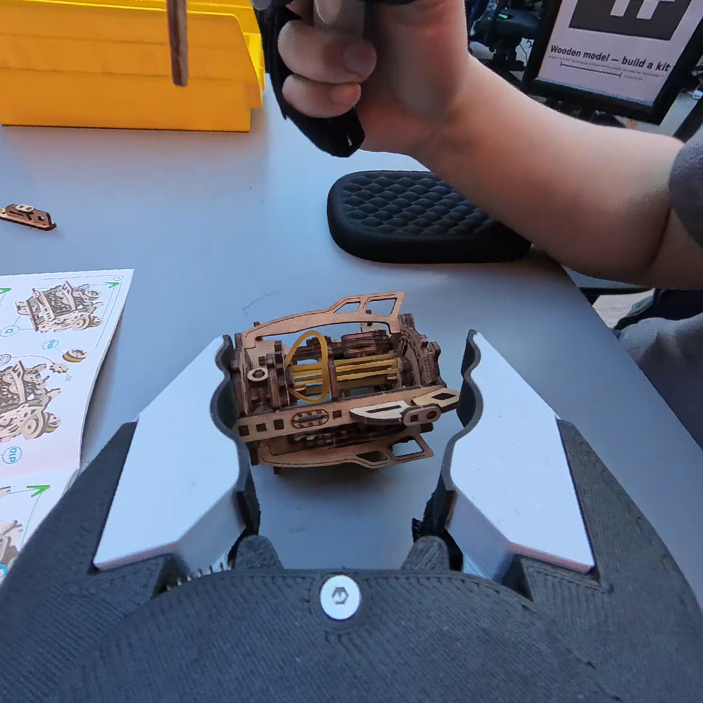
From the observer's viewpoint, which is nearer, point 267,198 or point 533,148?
point 533,148

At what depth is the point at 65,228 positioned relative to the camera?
278mm

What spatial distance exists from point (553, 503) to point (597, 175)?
272 millimetres

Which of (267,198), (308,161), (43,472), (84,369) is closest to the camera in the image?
(43,472)

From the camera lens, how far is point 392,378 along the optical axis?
138 millimetres

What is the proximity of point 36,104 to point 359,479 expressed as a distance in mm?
505

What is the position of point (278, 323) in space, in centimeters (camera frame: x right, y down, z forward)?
(-3.1, -1.1, 14.4)

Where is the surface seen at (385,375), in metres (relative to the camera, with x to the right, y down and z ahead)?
(0.014, 0.010, 0.138)

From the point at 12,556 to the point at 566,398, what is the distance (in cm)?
29.0

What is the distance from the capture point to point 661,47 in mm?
505

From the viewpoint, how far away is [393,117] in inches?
7.78

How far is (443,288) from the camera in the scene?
270mm

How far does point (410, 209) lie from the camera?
304 mm

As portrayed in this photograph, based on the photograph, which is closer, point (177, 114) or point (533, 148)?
point (533, 148)

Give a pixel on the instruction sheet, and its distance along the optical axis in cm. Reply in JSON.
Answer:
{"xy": [25, 373], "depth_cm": 18.9}

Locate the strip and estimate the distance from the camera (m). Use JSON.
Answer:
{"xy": [177, 23], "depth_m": 0.077}

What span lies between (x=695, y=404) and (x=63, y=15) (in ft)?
1.914

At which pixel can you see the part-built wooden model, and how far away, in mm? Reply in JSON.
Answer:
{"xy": [335, 390], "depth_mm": 126}

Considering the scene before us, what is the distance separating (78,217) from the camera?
0.949 ft

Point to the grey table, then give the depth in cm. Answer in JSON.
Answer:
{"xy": [209, 202], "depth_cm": 31.8}

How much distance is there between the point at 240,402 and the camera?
0.121m

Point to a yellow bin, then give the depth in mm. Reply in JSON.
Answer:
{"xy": [114, 58], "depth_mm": 342}
